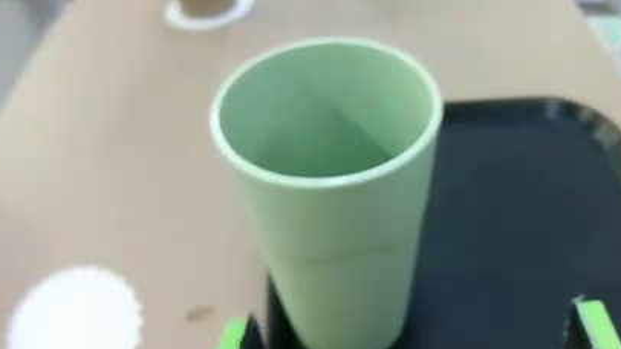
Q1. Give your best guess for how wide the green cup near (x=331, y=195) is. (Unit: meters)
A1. about 0.073 m

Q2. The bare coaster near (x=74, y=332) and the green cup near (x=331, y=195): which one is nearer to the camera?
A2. the green cup

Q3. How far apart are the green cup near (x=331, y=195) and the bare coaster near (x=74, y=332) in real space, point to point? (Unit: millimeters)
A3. about 234 mm

